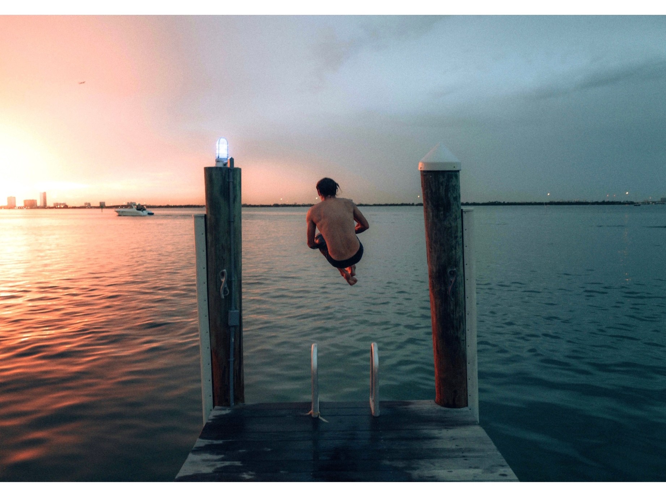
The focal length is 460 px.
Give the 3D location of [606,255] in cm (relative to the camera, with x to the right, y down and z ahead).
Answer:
(1675, 38, 2801)

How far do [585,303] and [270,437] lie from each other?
1375 centimetres

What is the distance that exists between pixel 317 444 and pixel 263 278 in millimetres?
16586

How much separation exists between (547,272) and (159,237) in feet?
119

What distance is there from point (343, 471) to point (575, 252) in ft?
102

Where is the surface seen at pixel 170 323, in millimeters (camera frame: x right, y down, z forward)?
(-4491, 2046, 12592)

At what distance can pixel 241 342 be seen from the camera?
5363 mm

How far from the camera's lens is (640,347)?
34.3 ft

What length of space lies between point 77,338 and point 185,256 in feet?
58.4

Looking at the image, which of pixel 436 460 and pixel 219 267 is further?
pixel 219 267

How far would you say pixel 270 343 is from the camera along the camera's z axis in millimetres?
10913

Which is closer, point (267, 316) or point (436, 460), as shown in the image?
point (436, 460)

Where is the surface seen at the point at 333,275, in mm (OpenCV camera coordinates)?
(17, 1259, 22062)

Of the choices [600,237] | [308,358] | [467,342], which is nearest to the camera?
[467,342]

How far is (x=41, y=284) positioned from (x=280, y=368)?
14.6m

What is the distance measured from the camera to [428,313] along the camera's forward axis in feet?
45.7

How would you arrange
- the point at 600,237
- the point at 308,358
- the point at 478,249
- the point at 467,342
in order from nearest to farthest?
the point at 467,342
the point at 308,358
the point at 478,249
the point at 600,237

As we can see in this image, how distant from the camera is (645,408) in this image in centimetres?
740

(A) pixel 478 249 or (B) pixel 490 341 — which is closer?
(B) pixel 490 341

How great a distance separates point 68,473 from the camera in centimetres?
571

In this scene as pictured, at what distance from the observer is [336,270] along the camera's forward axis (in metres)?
24.2

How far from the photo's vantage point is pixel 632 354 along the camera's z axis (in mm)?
9956

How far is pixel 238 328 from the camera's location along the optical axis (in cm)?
539
